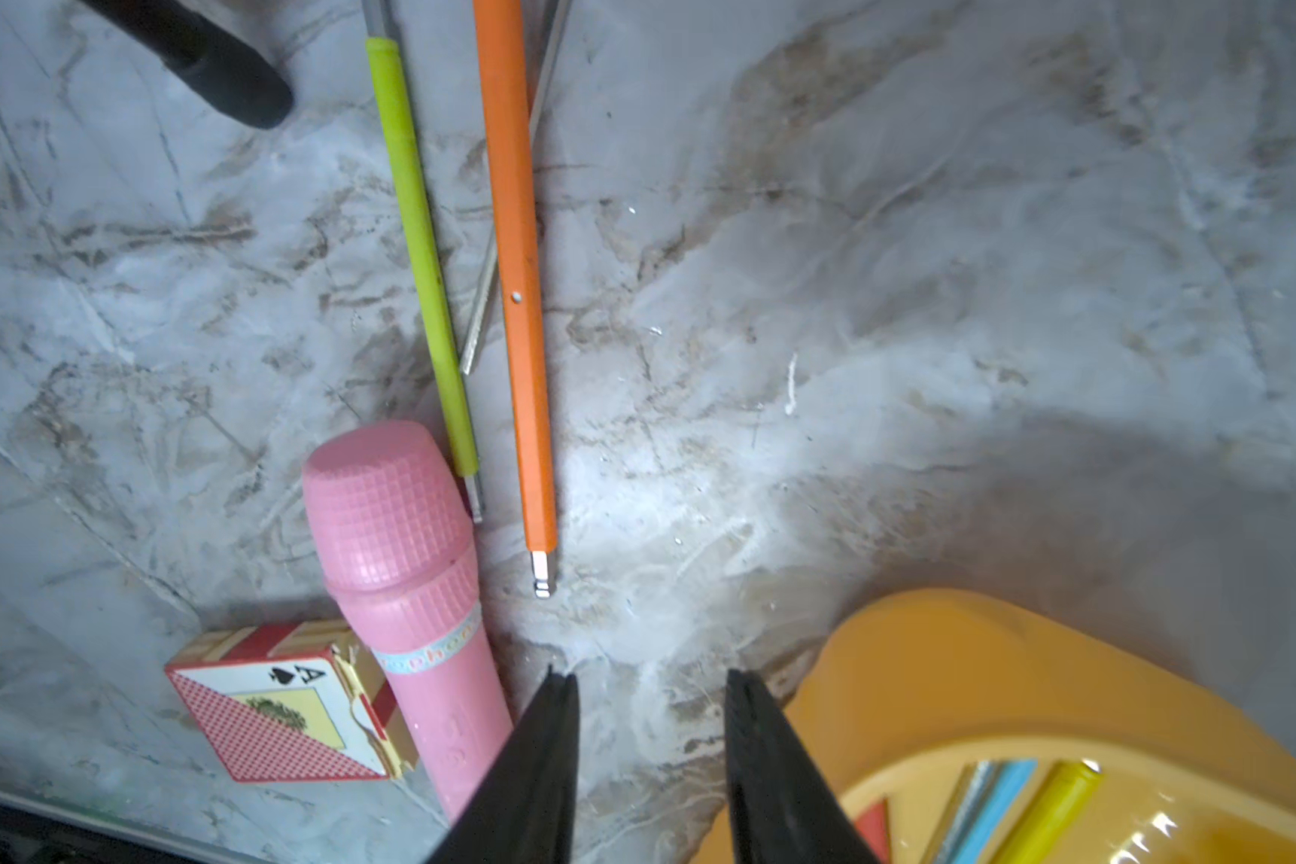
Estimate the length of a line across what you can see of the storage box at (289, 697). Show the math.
Real size ≈ 6.9 cm
Edges: (283, 623), (296, 780)
Apparent size = sqrt((296 - 283)^2 + (780 - 623)^2) = 158 px
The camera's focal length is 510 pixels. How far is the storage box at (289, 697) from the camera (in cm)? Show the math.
Depth = focal length * real size / apparent size = 510 * 6.9 / 158 = 22.3 cm
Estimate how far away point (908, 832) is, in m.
0.203
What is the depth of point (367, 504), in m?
0.142
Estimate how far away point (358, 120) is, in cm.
14.9
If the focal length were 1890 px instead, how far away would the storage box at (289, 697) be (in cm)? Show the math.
Depth = focal length * real size / apparent size = 1890 * 6.9 / 158 = 82.5 cm
